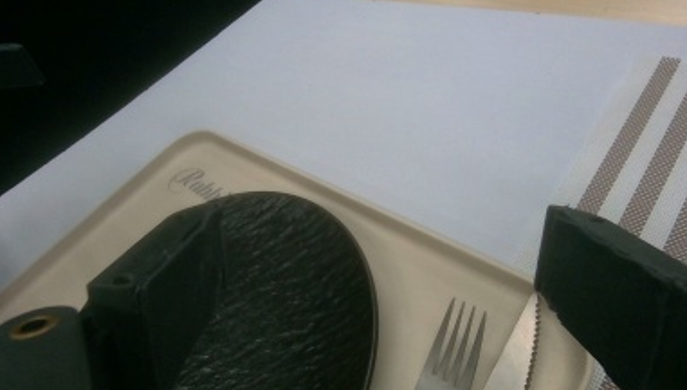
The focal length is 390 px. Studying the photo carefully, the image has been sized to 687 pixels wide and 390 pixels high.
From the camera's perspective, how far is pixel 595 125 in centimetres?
26.5

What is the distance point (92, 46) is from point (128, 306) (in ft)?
2.34

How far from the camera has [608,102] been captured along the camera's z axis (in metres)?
0.28

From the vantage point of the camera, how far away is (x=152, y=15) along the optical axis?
2.139 feet

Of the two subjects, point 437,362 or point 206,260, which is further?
point 437,362

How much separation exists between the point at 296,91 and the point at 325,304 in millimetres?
243

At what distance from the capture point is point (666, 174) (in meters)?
0.23

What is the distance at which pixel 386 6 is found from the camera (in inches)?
17.77

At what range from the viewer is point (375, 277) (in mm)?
240

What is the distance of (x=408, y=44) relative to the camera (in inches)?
15.35

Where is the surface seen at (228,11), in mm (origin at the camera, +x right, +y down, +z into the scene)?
(-202, -321, 685)

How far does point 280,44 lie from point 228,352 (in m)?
0.36

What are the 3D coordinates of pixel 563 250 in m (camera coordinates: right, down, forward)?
(0.049, 0.012, 0.087)

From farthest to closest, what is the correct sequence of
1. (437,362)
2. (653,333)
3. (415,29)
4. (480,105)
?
1. (415,29)
2. (480,105)
3. (437,362)
4. (653,333)

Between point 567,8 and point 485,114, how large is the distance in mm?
186

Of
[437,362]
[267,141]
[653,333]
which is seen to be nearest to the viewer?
[653,333]

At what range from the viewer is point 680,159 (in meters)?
0.23

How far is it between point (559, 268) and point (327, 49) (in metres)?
0.39

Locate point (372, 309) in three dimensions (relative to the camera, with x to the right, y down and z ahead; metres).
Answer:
(0.015, 0.061, 0.210)

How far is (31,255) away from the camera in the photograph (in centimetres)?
35.4

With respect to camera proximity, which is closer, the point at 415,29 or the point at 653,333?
the point at 653,333

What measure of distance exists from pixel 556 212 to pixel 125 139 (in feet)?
1.50
